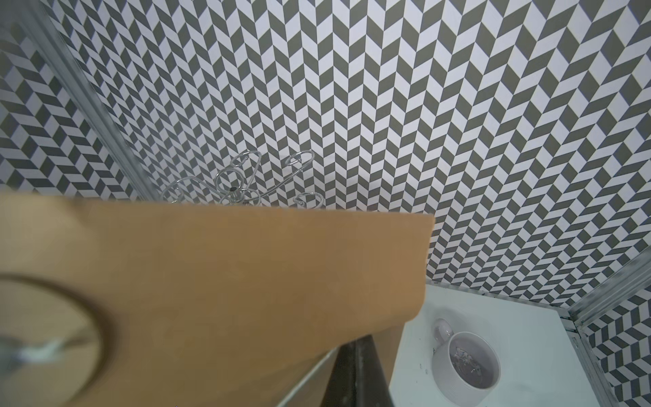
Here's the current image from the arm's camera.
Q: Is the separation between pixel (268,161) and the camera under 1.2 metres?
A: yes
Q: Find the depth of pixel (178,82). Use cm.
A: 45.3 centimetres
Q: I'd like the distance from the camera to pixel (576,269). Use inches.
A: 18.1 inches
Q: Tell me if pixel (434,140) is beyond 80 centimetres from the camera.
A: no
